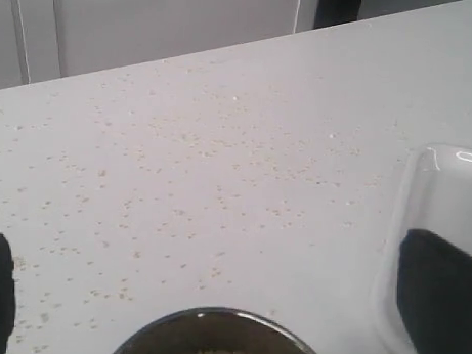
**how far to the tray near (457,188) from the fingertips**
Approximately 10.5 inches

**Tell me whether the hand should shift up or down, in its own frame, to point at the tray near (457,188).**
Down

